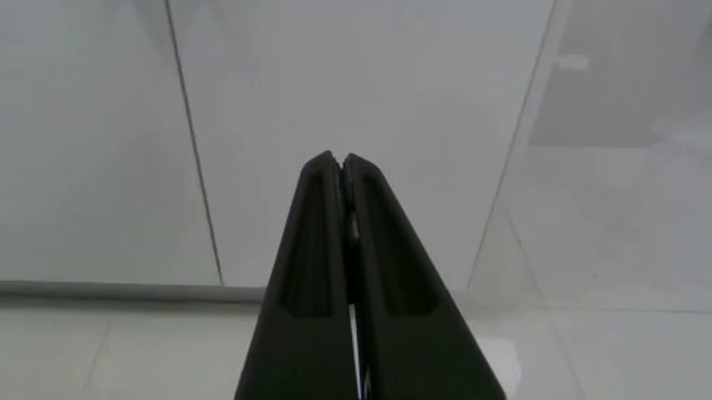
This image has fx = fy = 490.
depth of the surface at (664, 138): 48.6 inches
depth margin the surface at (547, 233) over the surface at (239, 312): 6.8 inches
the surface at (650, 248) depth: 38.7 inches
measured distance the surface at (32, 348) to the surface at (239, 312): 13.5 inches
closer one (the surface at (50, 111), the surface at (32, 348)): the surface at (50, 111)
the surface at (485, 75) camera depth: 20.5 inches
